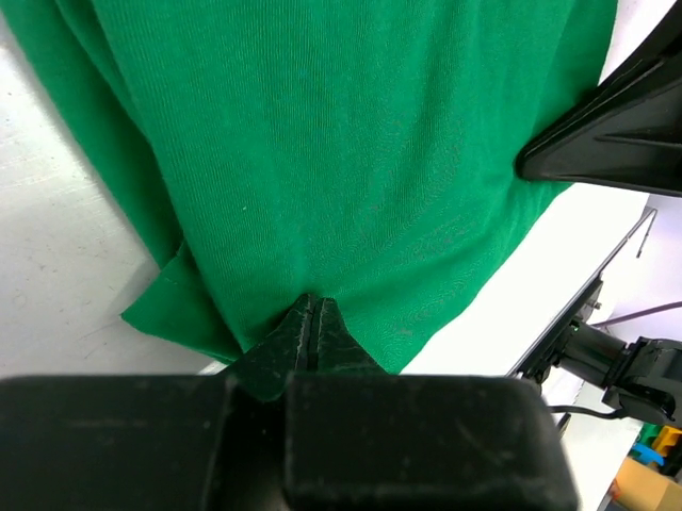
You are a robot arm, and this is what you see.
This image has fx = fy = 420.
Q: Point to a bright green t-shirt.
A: [352, 160]
